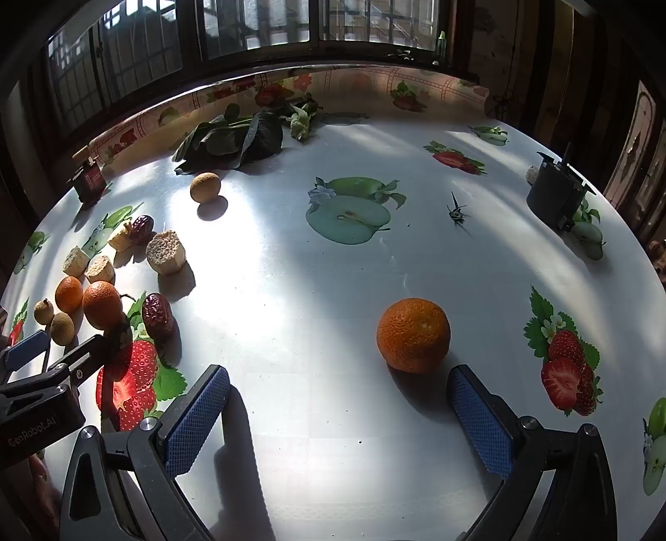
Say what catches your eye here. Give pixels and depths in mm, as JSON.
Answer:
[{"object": "desk", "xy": [333, 270], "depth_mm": 150}, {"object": "lone orange", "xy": [413, 335], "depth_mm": 98}]

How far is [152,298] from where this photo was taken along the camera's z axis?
0.121 meters

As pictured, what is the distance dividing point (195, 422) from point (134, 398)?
0.067m

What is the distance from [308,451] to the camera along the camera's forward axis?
0.094m

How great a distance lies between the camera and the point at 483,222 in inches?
7.12

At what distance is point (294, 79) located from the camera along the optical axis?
0.352 m

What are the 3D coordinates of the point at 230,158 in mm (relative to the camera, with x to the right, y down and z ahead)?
(-120, -158, 247)

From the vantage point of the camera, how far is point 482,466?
0.277ft

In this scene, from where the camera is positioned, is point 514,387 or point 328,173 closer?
point 514,387

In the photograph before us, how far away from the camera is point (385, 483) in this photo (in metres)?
0.085

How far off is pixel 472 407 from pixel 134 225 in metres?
0.252

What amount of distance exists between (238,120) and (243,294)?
0.288 meters

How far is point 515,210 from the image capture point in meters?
0.198

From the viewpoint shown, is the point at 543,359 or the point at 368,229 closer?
the point at 543,359

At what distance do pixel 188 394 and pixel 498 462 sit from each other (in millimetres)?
110

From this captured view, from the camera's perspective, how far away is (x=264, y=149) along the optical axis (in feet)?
0.781

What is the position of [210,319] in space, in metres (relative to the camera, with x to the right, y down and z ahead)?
(-0.069, 0.013, 0.131)

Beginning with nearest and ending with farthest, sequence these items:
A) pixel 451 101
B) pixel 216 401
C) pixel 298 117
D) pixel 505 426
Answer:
pixel 505 426
pixel 216 401
pixel 298 117
pixel 451 101
